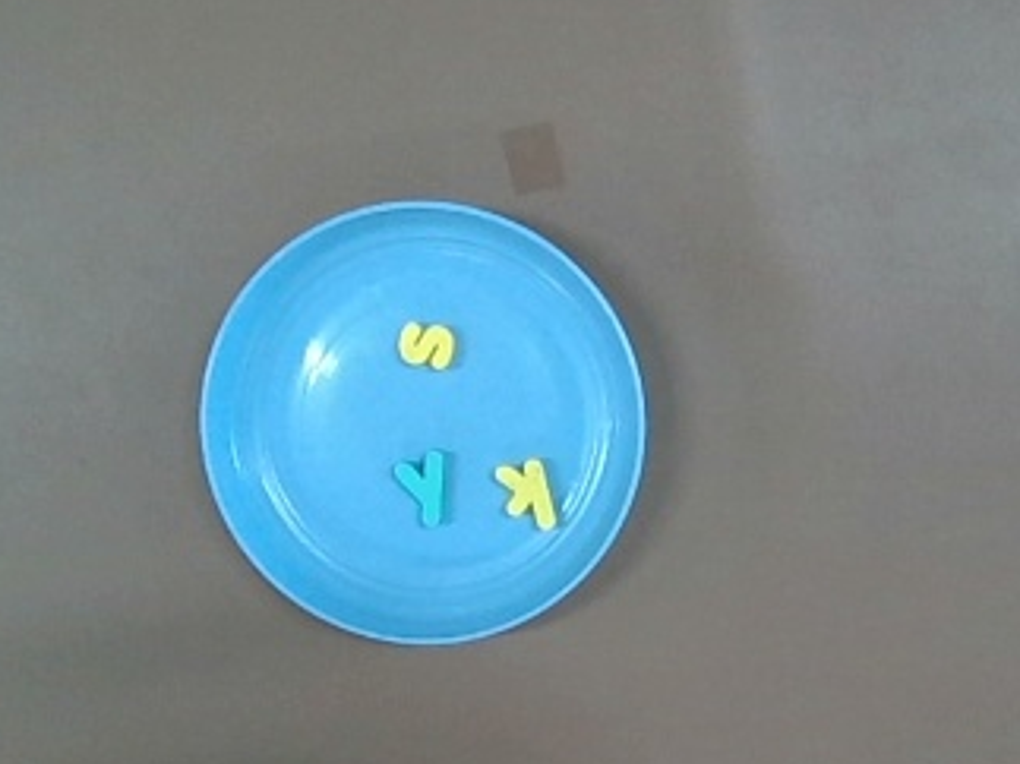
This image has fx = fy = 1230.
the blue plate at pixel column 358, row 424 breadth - 20 cm
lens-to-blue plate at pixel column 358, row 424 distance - 56 cm
